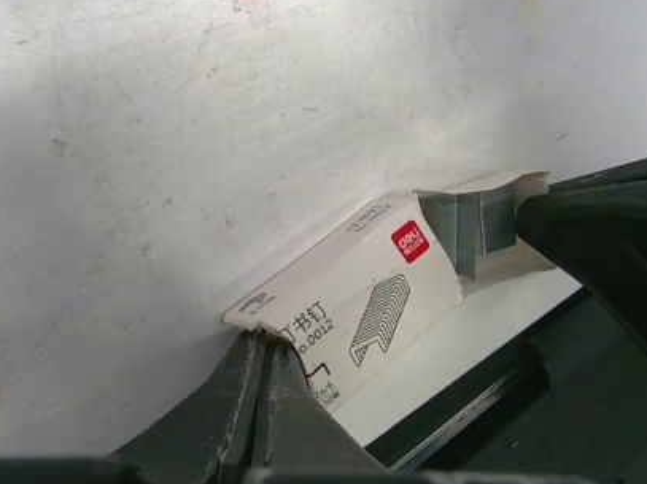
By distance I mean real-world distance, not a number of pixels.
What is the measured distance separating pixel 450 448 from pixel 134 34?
0.527 feet

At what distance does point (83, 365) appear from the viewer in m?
0.13

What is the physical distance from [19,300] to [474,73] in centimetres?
13.3

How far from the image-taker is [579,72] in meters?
0.21

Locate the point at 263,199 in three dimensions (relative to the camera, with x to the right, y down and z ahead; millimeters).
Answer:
(-14, -10, 147)

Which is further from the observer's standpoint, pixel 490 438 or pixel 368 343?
pixel 490 438

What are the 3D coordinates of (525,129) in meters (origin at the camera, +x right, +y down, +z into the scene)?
(0.062, -0.034, 0.197)

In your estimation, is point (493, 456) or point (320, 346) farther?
point (493, 456)

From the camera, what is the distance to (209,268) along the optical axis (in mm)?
141

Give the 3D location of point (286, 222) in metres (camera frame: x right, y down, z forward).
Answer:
(-0.009, -0.004, 0.152)

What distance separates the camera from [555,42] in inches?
7.87

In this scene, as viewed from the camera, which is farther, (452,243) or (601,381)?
(601,381)

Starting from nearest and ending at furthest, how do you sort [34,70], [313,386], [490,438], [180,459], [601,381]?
1. [180,459]
2. [34,70]
3. [313,386]
4. [490,438]
5. [601,381]

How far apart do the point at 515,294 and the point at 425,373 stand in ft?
0.14

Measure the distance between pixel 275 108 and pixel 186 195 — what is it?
30 mm

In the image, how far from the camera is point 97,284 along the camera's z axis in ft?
0.41

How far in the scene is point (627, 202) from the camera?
145mm

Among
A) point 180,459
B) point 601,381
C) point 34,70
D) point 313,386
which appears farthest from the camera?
point 601,381

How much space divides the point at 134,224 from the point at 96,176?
0.041 feet

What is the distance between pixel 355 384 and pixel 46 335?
6.8 cm

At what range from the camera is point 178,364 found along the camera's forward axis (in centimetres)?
14.0

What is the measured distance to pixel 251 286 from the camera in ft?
0.49

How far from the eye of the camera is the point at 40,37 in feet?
0.38
